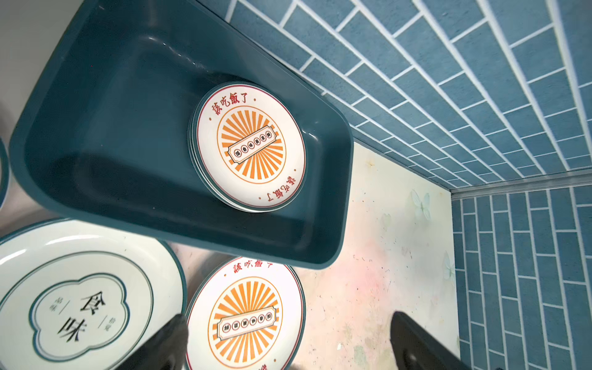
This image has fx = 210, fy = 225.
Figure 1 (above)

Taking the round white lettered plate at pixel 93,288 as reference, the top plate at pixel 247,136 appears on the right side in the photo.
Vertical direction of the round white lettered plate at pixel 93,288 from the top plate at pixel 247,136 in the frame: down
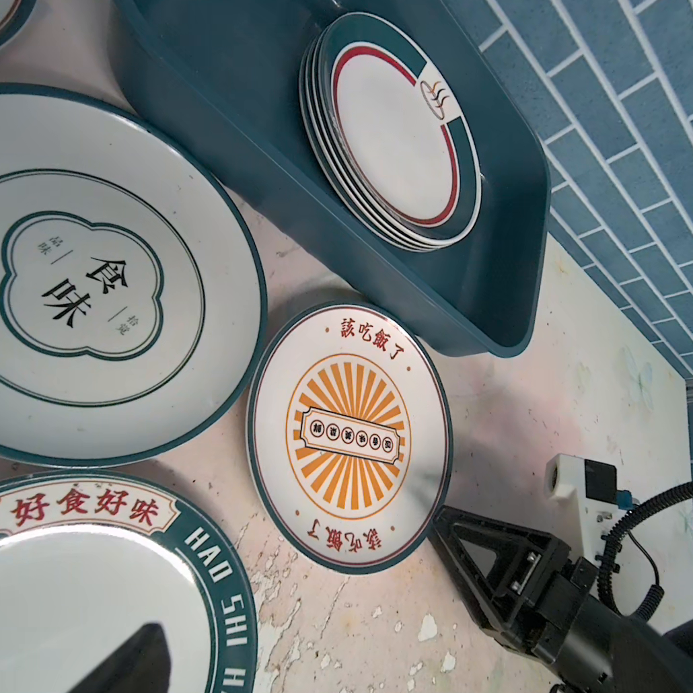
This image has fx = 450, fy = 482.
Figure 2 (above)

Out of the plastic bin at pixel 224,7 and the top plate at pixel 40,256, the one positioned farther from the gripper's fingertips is the plastic bin.
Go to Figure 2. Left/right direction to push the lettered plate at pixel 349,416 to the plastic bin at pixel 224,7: left.
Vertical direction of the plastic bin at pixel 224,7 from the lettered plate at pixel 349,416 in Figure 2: up
